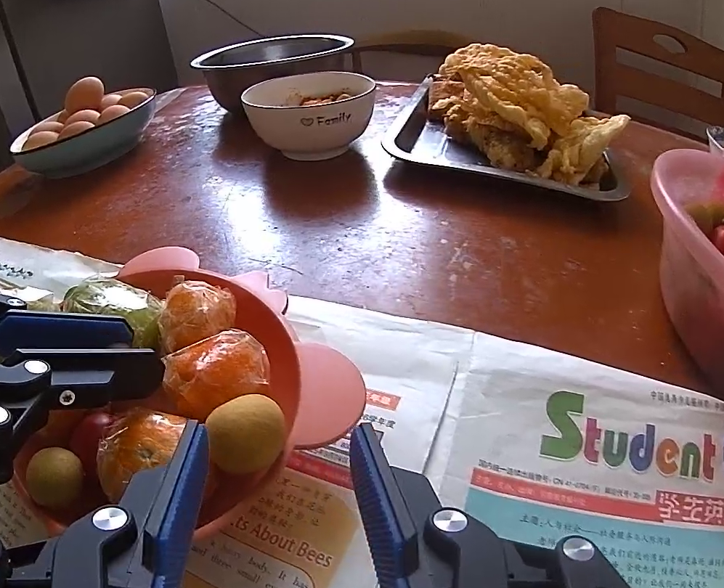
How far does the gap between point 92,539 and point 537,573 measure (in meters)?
0.082

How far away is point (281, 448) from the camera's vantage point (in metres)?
0.135

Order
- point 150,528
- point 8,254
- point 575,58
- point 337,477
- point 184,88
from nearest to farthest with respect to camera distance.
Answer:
point 150,528
point 337,477
point 8,254
point 184,88
point 575,58

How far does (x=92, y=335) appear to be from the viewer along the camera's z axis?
0.145 m

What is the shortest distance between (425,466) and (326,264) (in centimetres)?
13.7

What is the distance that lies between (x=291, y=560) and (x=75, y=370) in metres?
0.098

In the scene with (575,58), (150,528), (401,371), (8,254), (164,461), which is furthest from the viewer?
(575,58)

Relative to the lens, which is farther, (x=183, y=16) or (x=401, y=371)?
(x=183, y=16)

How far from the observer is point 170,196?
1.106 ft

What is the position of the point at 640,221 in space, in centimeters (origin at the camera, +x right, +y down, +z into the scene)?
(22.3, -5.9, 29.9)

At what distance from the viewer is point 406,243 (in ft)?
0.904

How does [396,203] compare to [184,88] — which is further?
[184,88]

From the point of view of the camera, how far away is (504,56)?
343mm

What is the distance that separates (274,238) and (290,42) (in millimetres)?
383

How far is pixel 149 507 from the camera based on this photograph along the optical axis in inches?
2.91

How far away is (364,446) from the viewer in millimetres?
105

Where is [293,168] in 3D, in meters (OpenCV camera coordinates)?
(-0.055, -0.106, 0.362)

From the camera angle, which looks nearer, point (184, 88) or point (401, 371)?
point (401, 371)

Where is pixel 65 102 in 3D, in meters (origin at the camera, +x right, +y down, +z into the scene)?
(-0.339, -0.241, 0.411)

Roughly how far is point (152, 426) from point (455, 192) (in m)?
0.268

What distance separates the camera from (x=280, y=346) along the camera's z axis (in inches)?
7.14

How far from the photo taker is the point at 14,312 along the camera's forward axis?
12.2 centimetres

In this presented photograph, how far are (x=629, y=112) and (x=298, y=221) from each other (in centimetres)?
98.4
